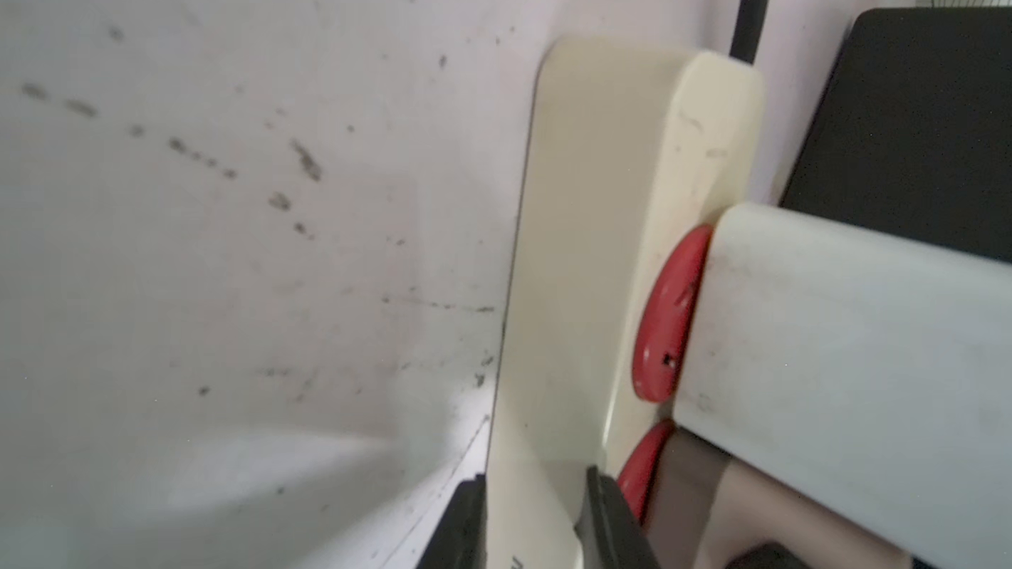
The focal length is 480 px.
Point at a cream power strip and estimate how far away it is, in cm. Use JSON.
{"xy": [590, 234], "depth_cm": 8.2}
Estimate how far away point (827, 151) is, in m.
0.232
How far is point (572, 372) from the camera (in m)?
0.088
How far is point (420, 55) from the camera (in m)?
0.067
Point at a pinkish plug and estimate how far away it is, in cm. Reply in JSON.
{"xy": [749, 515], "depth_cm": 9.0}
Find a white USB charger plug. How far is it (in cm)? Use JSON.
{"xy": [899, 398], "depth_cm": 7.4}
